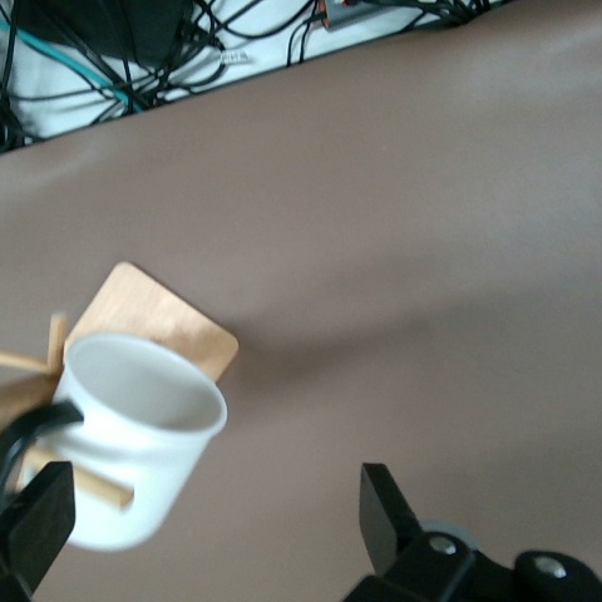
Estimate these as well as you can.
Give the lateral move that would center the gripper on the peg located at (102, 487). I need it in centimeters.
left: 5.1 centimetres

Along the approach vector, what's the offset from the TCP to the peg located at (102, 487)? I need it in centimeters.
3.7 centimetres

